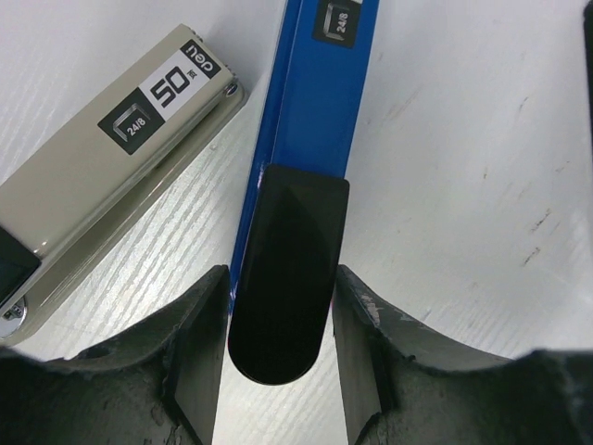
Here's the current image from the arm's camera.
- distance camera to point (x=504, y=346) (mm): 183
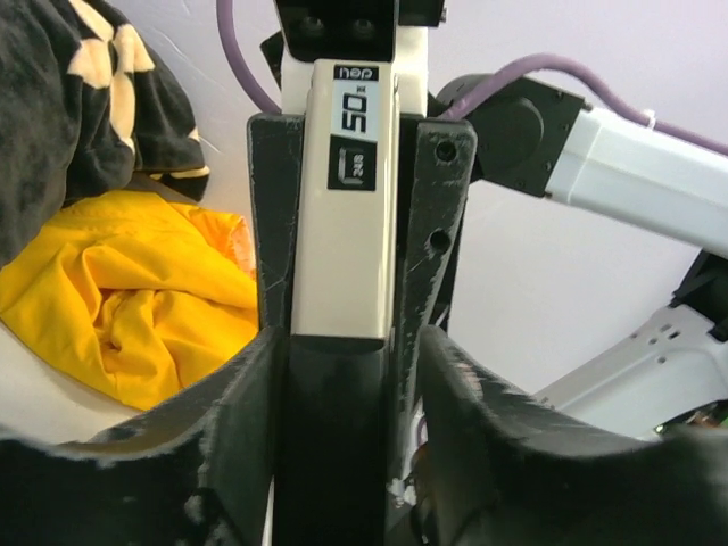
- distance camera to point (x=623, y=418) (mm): 351
